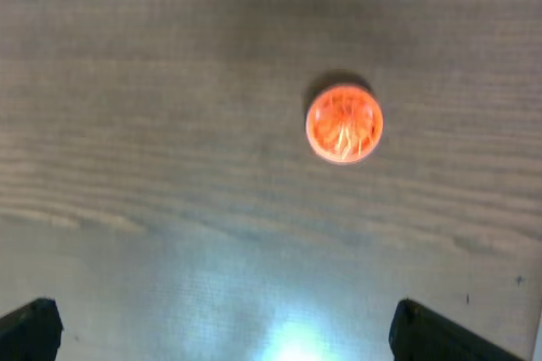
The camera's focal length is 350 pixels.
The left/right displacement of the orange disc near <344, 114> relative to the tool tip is 8.7 cm right.
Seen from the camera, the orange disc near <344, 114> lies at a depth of 24.3 cm.
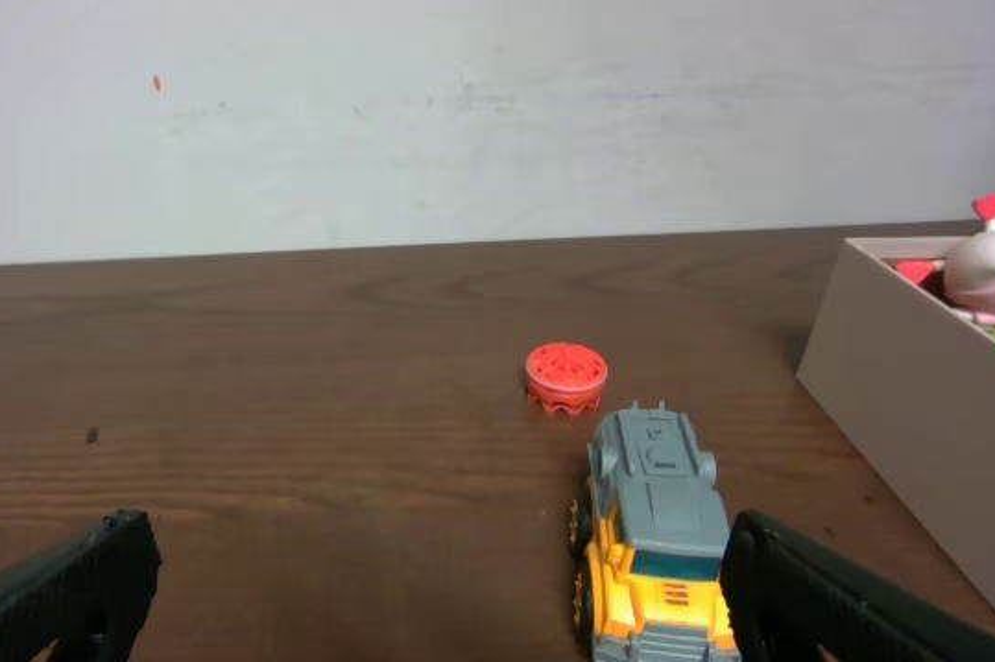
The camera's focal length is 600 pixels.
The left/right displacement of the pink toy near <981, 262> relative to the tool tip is 29.7 cm right.
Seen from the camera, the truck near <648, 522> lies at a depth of 22.3 cm.
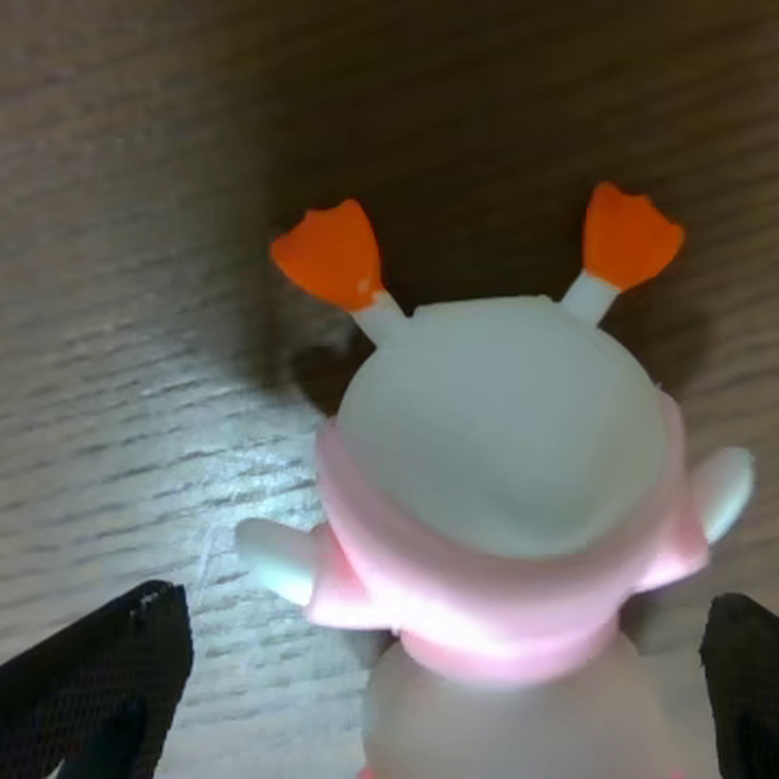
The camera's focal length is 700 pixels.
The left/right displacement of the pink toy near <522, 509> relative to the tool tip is 1.0 cm right.
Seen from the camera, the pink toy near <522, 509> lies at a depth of 8.9 cm.
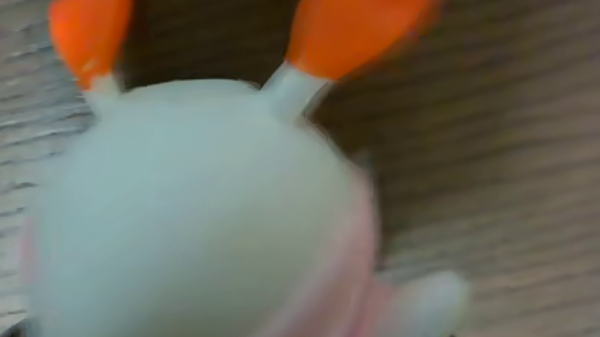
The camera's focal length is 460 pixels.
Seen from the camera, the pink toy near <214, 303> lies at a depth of 6.9 cm.
